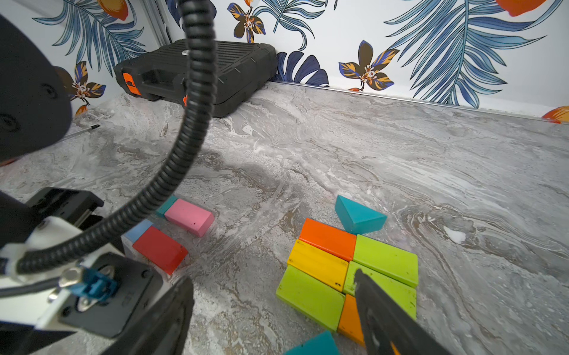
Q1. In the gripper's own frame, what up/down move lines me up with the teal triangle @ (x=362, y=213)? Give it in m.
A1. Down 0.05 m.

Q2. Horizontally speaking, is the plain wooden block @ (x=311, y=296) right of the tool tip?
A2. Yes.

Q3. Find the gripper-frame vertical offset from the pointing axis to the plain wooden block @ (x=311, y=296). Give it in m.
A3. Down 0.09 m.

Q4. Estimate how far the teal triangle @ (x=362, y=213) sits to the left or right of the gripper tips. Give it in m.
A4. Right 0.10 m.

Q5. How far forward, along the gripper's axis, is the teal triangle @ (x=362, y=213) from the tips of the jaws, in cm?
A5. 13 cm.

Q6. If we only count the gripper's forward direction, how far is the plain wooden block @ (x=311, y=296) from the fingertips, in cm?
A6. 6 cm.

